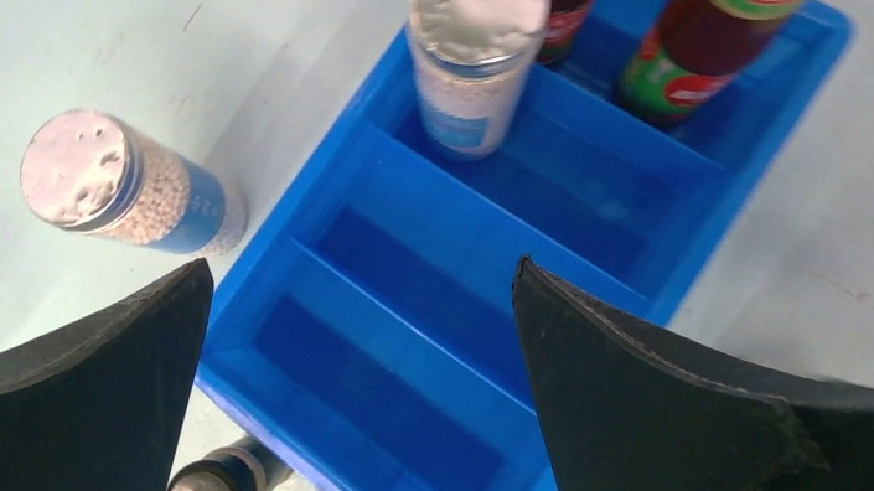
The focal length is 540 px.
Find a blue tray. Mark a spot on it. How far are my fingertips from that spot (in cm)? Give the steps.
Where the fingertips would meet: pixel (359, 273), depth ≈ 14.9 cm
Blue tray: pixel (362, 366), depth ≈ 35.2 cm
Ahead = object depth - fingertip depth = 35.2 - 14.9 = 20.3 cm
Right of the fingertips ≈ 0.0 cm
Down from the fingertips ≈ 8.5 cm
Total distance = √(ahead² + right² + down²) = √(20.3² + 0.0² + 8.5²) = 22.0 cm
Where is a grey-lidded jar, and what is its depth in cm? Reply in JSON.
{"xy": [110, 187], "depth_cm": 24.2}
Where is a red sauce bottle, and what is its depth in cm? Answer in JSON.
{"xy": [730, 8], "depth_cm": 22.7}
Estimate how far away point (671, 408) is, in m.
0.074
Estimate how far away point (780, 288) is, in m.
0.325
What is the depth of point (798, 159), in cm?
33.7
